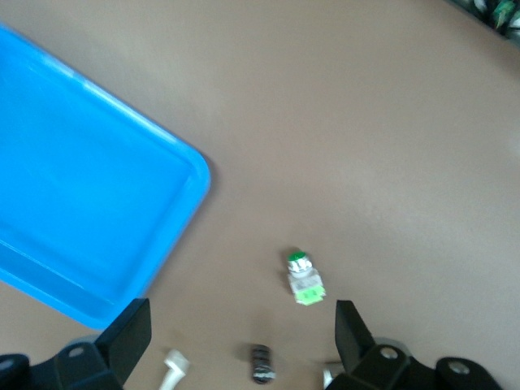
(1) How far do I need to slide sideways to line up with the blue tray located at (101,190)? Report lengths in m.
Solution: 0.193 m left.
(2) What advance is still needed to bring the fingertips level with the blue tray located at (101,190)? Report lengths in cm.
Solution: 23.6 cm.
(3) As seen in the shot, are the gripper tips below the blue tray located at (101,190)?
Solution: Yes.
